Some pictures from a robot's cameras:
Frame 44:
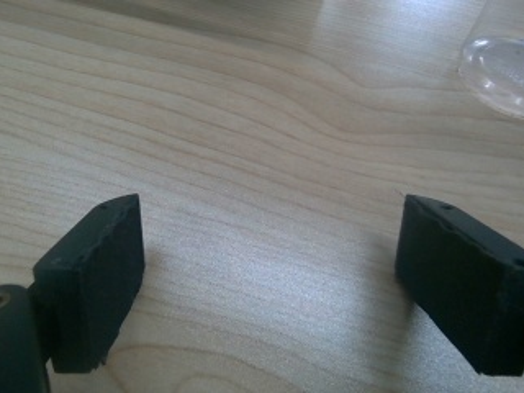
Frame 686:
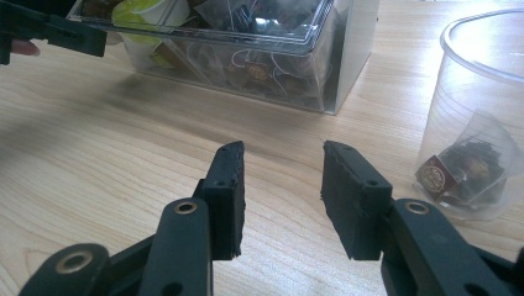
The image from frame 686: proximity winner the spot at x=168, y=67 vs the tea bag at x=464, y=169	The tea bag at x=464, y=169.
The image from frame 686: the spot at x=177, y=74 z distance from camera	11 inches.
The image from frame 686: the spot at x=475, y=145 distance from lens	5 inches.
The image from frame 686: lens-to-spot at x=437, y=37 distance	12 inches.
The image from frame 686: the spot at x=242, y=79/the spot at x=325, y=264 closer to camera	The spot at x=325, y=264.
